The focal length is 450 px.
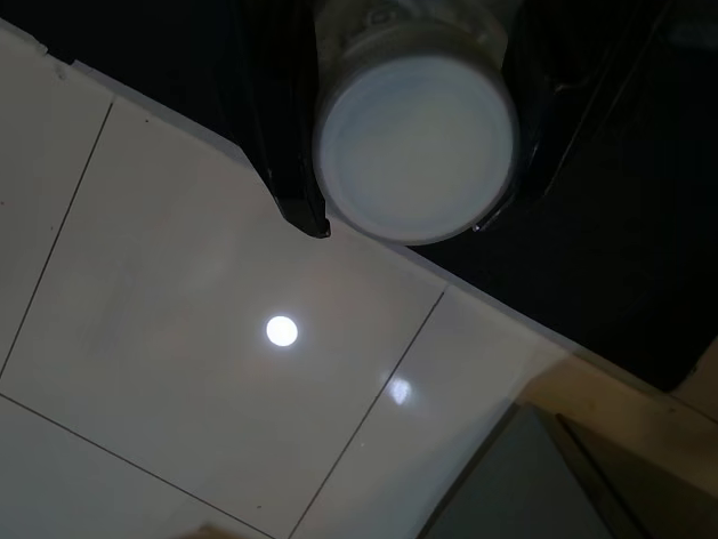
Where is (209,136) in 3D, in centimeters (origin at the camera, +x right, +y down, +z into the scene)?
(-23.4, -20.8, 71.2)

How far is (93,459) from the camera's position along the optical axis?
86.5cm

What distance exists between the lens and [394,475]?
32.89 inches

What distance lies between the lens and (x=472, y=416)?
0.80 meters

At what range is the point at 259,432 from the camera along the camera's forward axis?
831 mm

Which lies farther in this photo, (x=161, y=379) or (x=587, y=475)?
(x=161, y=379)

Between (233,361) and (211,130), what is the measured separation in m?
0.39

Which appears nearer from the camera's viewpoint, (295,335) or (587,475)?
(587,475)

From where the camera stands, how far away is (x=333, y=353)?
2.589 feet

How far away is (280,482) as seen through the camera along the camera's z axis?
84.9 centimetres

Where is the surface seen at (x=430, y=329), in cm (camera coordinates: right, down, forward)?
(12.2, 10.1, 76.7)

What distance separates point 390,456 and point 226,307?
15.84 inches

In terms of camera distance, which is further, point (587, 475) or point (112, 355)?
point (112, 355)

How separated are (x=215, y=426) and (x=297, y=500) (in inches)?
8.37

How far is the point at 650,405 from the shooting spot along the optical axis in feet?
2.60

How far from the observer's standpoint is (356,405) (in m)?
0.81

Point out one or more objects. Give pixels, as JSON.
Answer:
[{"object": "glossy white floor tiles", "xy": [169, 372]}]

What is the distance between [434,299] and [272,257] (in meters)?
0.28
